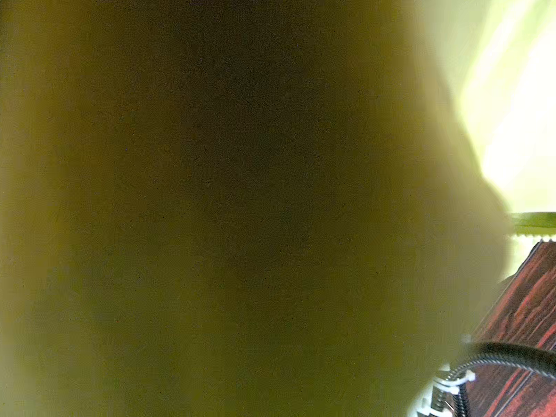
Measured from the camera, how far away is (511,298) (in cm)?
56.1

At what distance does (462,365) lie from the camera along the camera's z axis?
0.372 ft

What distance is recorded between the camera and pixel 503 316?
56.3 cm

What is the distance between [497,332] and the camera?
0.56 metres

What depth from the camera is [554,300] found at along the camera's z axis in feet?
1.68

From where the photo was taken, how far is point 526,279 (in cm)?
55.2

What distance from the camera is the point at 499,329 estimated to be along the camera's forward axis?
56.0 centimetres

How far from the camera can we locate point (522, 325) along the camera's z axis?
534mm
